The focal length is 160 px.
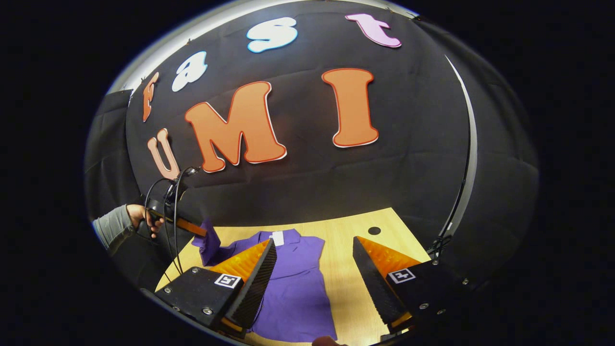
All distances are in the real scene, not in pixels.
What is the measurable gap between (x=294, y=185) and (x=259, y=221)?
0.33 meters

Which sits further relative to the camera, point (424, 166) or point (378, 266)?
point (424, 166)

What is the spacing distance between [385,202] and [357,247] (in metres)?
0.61

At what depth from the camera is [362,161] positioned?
1.722 feet

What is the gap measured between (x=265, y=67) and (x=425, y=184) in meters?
0.82

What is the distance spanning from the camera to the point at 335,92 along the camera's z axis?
1.277ft

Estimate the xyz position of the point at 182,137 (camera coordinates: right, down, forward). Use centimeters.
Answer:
(-49.7, -18.1, 44.2)

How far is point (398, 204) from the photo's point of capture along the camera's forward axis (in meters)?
0.65

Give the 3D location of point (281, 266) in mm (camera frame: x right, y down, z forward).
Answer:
(-92, 351, 451)

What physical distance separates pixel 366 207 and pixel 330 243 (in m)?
0.26

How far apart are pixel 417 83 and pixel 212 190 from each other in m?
0.96

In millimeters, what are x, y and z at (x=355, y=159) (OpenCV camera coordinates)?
(164, -69, 520)

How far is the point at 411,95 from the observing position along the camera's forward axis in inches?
14.80

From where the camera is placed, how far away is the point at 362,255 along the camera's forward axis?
4.55 inches

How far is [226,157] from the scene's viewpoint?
1.622 ft

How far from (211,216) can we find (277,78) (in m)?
0.80

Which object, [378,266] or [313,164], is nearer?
[378,266]

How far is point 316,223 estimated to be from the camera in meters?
0.70

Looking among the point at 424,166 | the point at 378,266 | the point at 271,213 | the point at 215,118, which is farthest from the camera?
the point at 271,213

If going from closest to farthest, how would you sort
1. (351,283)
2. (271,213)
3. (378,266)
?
1. (378,266)
2. (351,283)
3. (271,213)

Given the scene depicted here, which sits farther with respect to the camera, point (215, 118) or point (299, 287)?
point (215, 118)

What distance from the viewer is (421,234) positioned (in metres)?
0.68

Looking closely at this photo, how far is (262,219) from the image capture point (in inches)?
28.02
